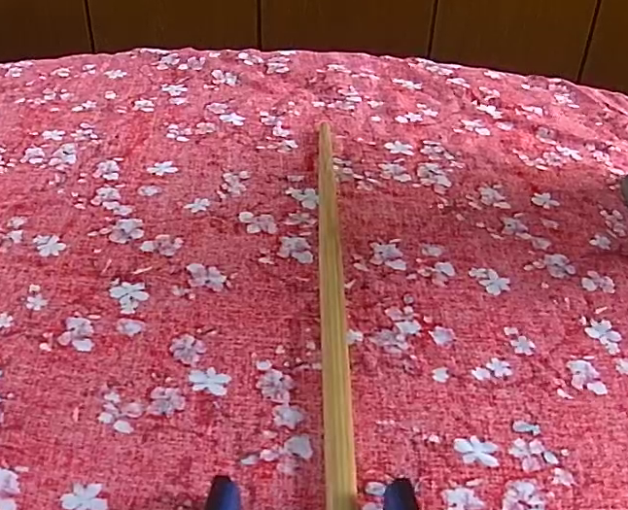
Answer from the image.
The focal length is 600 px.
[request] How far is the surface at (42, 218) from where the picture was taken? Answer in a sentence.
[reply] The distance between the lens and the surface at (42, 218) is 19.4 cm.
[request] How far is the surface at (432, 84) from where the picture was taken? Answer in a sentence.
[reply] The distance between the lens and the surface at (432, 84) is 27.3 cm.
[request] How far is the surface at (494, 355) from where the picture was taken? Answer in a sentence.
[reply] The distance between the lens and the surface at (494, 355) is 15.6 cm.
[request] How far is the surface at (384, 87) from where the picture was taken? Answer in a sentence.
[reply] The distance between the lens and the surface at (384, 87) is 26.8 cm.
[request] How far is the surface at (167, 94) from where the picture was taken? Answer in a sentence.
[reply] The distance between the lens and the surface at (167, 94) is 25.9 cm.
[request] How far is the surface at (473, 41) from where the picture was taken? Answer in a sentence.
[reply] The distance between the lens and the surface at (473, 41) is 124.8 cm.
